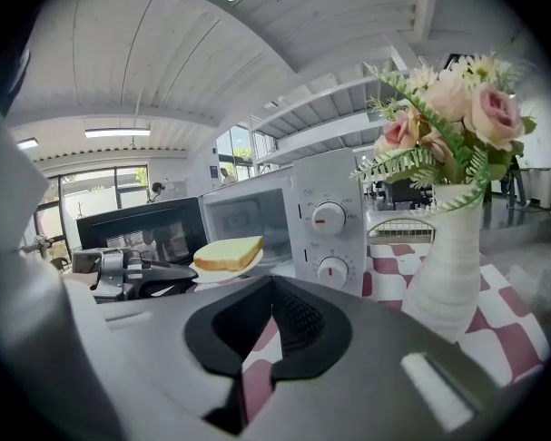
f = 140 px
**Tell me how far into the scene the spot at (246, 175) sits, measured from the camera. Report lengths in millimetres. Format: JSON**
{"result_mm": 5051}

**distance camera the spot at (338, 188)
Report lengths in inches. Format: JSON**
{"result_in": 5.9}

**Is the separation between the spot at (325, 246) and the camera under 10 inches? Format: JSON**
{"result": true}

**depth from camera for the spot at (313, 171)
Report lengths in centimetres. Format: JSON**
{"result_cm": 16.1}

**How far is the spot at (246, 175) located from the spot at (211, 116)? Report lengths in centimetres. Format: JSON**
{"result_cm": 280.2}

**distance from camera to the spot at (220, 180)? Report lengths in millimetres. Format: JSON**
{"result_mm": 4373}

